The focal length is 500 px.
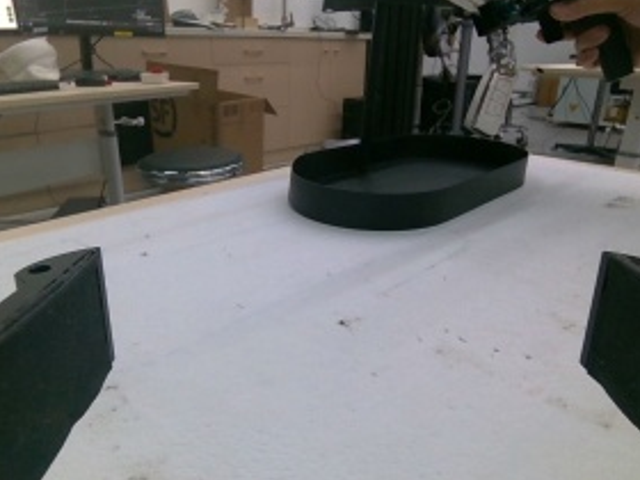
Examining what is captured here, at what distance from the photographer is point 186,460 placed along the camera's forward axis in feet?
0.56

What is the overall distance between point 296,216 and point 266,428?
0.812 ft

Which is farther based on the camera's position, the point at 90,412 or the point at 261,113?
the point at 261,113

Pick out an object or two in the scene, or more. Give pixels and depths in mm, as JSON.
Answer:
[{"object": "tray", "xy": [385, 211], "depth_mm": 382}]

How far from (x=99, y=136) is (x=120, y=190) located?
0.756 ft

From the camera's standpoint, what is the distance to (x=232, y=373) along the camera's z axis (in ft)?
0.71

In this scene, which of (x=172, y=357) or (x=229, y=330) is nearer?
(x=172, y=357)

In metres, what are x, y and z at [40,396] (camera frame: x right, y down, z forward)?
(-0.037, 0.020, 0.063)

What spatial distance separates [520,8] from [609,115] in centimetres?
359.9

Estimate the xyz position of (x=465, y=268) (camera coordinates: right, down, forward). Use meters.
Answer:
(0.094, 0.019, 0.329)

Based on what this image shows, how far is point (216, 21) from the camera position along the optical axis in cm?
292.9

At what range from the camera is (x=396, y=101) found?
34.70 inches

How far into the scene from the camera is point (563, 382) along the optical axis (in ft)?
0.72

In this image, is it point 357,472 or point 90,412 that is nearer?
point 357,472

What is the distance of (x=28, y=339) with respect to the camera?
61mm

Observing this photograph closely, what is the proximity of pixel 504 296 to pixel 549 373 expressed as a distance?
74 mm

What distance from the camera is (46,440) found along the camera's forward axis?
0.210ft

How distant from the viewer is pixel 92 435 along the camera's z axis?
0.18m
